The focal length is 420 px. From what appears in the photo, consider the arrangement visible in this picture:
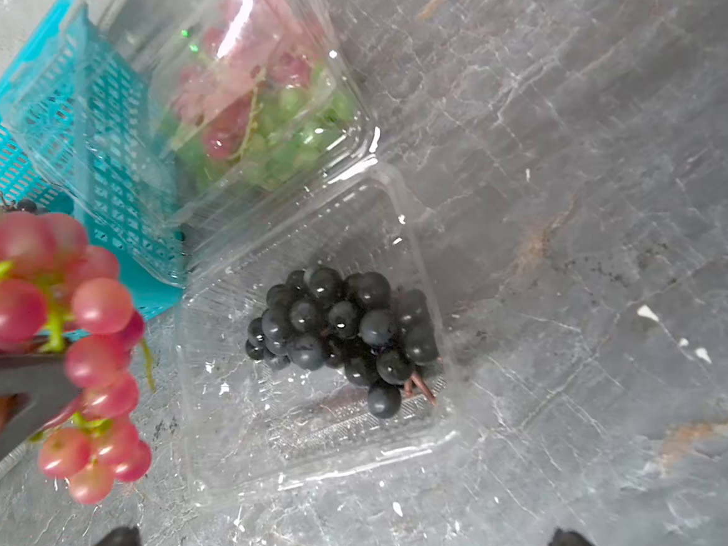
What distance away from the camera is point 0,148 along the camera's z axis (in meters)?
0.439

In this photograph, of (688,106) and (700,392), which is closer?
(700,392)

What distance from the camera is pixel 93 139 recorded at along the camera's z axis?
28.7 cm

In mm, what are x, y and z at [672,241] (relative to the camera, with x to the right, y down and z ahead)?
(137, -12, 193)

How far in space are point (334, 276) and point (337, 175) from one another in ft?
0.332

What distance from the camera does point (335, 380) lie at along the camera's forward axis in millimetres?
263

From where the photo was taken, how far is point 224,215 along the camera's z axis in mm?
353

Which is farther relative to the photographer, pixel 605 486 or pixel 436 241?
pixel 436 241

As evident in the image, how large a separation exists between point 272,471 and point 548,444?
0.175m

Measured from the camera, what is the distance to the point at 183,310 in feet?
1.163

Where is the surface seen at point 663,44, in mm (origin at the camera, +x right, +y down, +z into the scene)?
(143, -100, 215)

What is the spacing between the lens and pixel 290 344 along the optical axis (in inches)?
8.99

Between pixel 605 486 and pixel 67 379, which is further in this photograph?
pixel 605 486

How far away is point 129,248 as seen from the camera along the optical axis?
0.290 meters

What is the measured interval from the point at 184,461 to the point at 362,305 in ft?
0.700

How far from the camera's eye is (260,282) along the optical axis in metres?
0.315

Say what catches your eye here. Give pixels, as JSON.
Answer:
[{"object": "open clear container", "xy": [227, 441]}]

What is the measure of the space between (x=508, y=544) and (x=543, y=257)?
13.3cm
